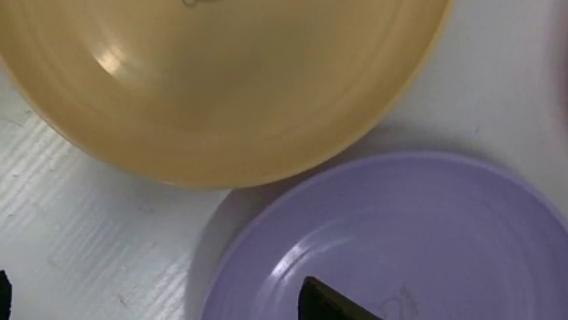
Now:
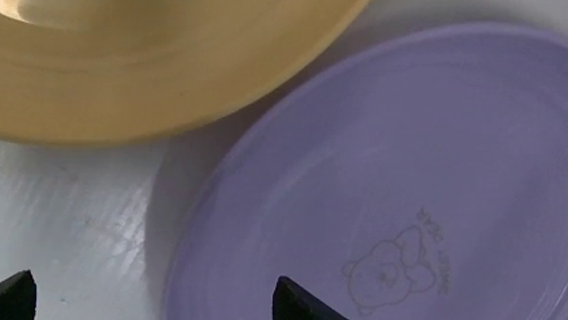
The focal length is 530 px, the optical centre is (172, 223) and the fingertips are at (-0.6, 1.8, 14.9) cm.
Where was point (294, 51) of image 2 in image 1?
[318, 149]
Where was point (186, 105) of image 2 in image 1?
[239, 173]
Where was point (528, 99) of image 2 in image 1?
[490, 217]
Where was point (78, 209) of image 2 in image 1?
[150, 234]
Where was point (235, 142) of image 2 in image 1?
[267, 208]
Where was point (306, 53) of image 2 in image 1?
[332, 149]
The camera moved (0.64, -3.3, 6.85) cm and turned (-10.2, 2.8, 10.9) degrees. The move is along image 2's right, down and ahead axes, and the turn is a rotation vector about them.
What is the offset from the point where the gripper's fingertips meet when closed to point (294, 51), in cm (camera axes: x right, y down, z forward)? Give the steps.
Match in image 1: (318, 149)
Lens distortion: small
Without the rotation = (318, 149) rotated by (10.2, -2.8, -10.9) degrees = (270, 26)
Disparity in y = 26 - 51 = -25 px
Pixels from centre = 26 - 223 = -197 px
Depth = (focal length · move down - pixels from centre · move ahead) / disparity = (530 · (-3.3) - (-197) · 6.85) / (-25) = (-1749 - (-1349.45)) / (-25) = -399.55 / (-25) = 16.0 cm
Right of the camera = (x - centre x) · depth / focal length = (294 - 172) · 16.0 / 530 = 3.7 cm
Down from the camera = (y - centre y) · depth / focal length = (51 - 223) · 16.0 / 530 = -5.2 cm
From the fingertips = (right, down, depth) - fingertips = (3.7, -5.2, 16.0) - (-0.6, 1.8, 14.9) = (4.3, -7.0, 1.1) cm
Between the fingers? no
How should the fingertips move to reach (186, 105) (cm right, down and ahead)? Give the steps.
Match in image 1: (239, 173)
Lens distortion: small
Without the rotation = (239, 173) rotated by (10.2, -2.8, -10.9) degrees = (195, 66)
Disparity in y = 66 - 105 = -39 px
Pixels from centre = 66 - 223 = -157 px
Depth = (focal length · move down - pixels from centre · move ahead) / disparity = (530 · (-3.3) - (-157) · 6.85) / (-39) = (-1749 - (-1075.45)) / (-39) = -673.55 / (-39) = 17.3 cm
Right of the camera = (x - centre x) · depth / focal length = (186 - 172) · 17.3 / 530 = 0.5 cm
Down from the camera = (y - centre y) · depth / focal length = (105 - 223) · 17.3 / 530 = -3.9 cm
From the fingertips = (right, down, depth) - fingertips = (0.5, -3.9, 17.3) - (-0.6, 1.8, 14.9) = (1.1, -5.7, 2.4) cm
Between the fingers? no
